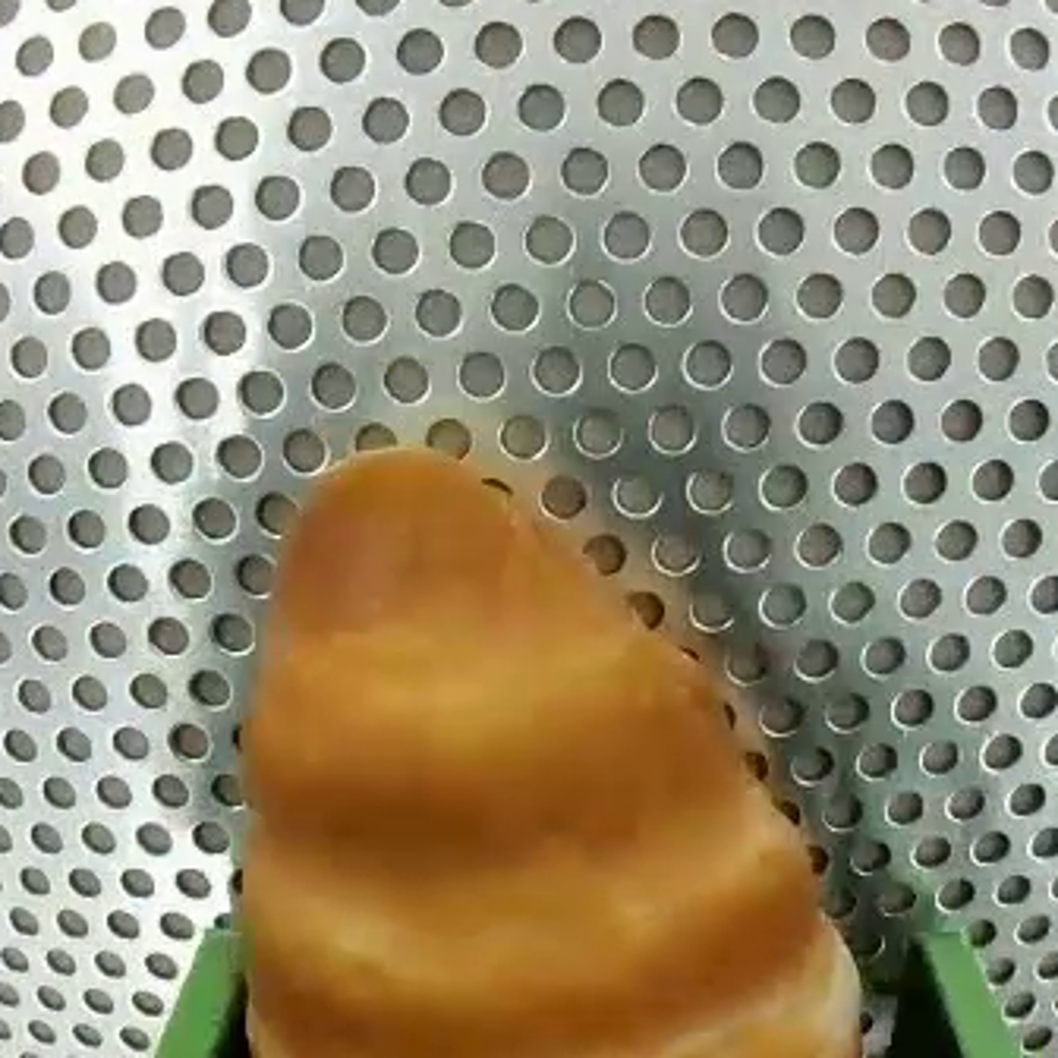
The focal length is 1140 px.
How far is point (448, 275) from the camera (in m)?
0.115
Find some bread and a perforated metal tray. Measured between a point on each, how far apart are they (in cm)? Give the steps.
Bread: pixel (558, 1002), depth ≈ 9.8 cm
Perforated metal tray: pixel (1018, 288), depth ≈ 11.6 cm
Difference across the image ≈ 8.7 cm
Depth difference = 11.6 − 9.8 = 1.8 cm
Total distance = √(difference across the image² + depth difference²) = √(8.7² + 1.8²) = 8.9 cm
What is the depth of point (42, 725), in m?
0.134
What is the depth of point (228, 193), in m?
0.112
